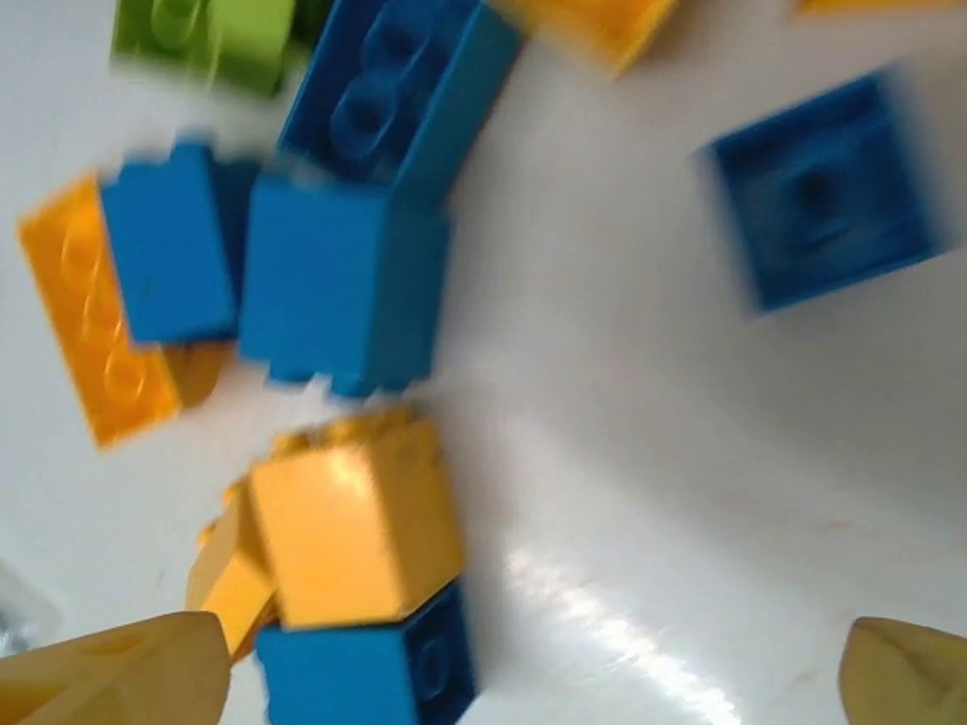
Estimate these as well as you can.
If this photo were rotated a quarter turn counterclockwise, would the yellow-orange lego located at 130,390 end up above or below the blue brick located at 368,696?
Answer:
below
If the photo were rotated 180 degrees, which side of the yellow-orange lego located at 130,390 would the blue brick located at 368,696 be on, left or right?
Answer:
left
